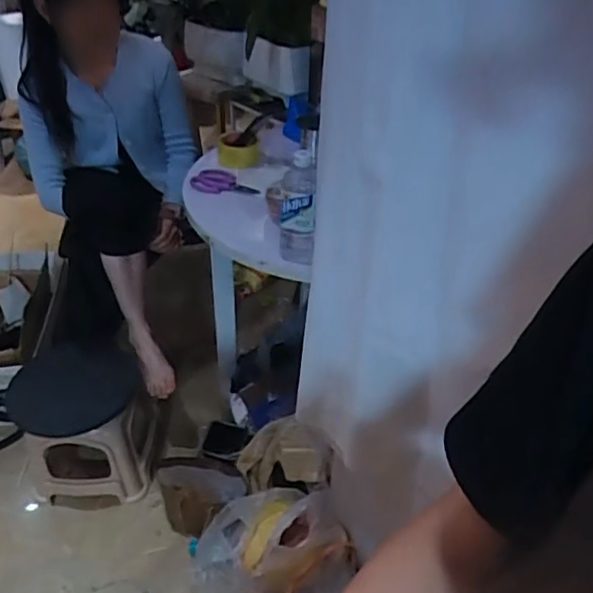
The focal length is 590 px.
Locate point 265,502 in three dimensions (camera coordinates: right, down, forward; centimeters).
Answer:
(-5.9, 39.7, 113.4)

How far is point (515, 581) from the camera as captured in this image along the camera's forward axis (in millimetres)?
238

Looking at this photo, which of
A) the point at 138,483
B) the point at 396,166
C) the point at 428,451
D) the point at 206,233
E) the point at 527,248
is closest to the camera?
the point at 527,248

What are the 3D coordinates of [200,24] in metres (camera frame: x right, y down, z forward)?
(-0.364, -1.027, 2.223)

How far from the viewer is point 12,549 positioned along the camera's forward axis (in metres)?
1.44

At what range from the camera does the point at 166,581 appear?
130.6 cm

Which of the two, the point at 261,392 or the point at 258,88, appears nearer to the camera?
the point at 261,392

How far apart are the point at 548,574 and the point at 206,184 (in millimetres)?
1142

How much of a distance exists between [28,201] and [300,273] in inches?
75.15

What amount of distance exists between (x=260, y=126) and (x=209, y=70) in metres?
1.12

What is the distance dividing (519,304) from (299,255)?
46.0 centimetres

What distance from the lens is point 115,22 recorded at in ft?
4.50

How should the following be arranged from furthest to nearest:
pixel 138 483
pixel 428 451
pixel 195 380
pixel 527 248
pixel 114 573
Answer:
pixel 195 380 > pixel 138 483 > pixel 114 573 > pixel 428 451 > pixel 527 248

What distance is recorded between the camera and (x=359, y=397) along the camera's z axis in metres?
0.91

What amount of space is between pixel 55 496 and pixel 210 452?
1.319ft

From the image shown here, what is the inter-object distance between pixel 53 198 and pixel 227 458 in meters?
0.77

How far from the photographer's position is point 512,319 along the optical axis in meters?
0.67

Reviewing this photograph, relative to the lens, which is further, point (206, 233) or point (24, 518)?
point (24, 518)

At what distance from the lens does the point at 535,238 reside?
2.044 ft

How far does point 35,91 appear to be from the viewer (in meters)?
1.47

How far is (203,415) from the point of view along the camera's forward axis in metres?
1.73

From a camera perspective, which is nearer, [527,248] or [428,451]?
[527,248]

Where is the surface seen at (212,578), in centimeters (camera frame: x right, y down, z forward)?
(-16.3, 54.9, 114.3)
